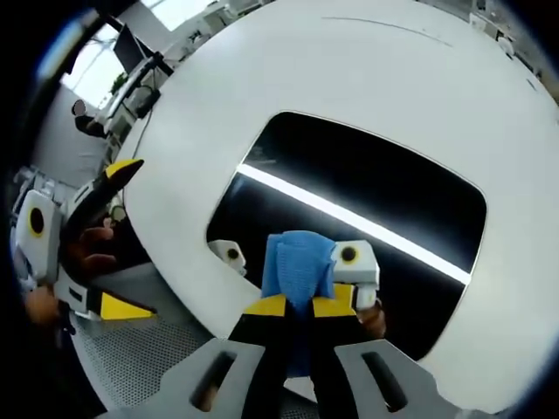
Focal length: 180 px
Q1. depth check: the point at <176, 104> vs the point at <189, 202>, which is farther
A1. The point at <176, 104>.

Q2. From the camera's point of view, is the cleaning cloth near <298, 269> more than 50 millimeters away? (Y/N)
A2. Y.

Q3. how far away is the point at <360, 126> from the cleaning cloth near <298, 269>
A rough figure will do.
A3. 139 millimeters.

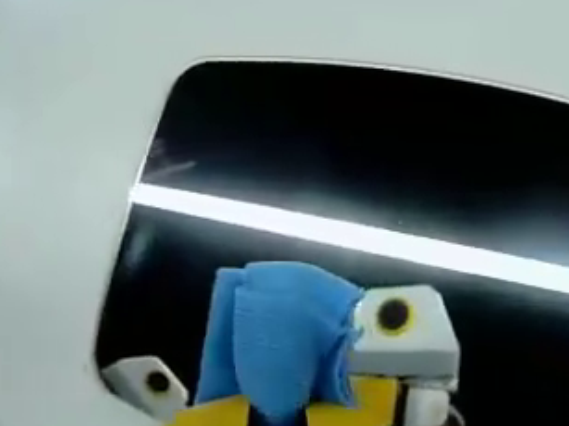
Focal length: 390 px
Q4. depth check: the blue cloth near <277, 325> vs the point at <240, 265>, which is farther
A4. The point at <240, 265>.

Q5. From the camera's point of view, is the point at <312, 402> more than 200 millimeters away? (Y/N)
A5. N.

Q6. how far away is the blue cloth near <277, 325> from the point at <145, 93>
A rough figure will do.
A6. 144 millimeters.

